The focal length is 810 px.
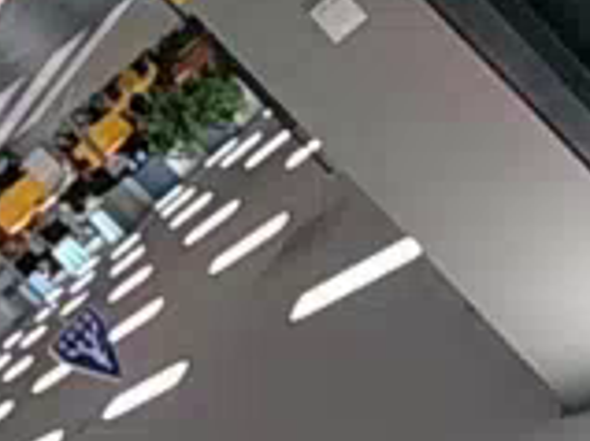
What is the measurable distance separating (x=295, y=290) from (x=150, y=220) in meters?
5.985

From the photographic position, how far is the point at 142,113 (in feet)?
36.561

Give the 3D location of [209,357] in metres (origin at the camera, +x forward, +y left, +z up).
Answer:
(6.267, 0.673, -1.075)

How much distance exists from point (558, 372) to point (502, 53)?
5.044ft

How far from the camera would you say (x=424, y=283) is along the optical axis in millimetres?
4680

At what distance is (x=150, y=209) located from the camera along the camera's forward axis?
11808mm

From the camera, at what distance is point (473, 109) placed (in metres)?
2.485

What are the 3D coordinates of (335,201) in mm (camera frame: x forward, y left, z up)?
(7293, -314, 155)

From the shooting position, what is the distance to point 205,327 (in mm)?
6921

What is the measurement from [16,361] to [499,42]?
941.7 centimetres

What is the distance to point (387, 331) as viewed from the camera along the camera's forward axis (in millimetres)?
4496

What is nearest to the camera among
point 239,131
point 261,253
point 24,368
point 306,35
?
point 306,35

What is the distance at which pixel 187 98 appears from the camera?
36.487ft

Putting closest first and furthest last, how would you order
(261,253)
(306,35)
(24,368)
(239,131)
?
1. (306,35)
2. (261,253)
3. (24,368)
4. (239,131)

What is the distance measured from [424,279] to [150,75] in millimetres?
7209

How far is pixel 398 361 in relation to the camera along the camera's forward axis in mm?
4119

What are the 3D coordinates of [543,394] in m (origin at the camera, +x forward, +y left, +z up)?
(3.157, -0.872, -0.640)

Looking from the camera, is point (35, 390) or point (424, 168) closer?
point (424, 168)

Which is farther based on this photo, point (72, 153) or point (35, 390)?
point (72, 153)

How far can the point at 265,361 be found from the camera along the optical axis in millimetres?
5373

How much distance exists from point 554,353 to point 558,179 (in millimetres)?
654

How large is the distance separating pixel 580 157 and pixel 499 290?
106.7 centimetres
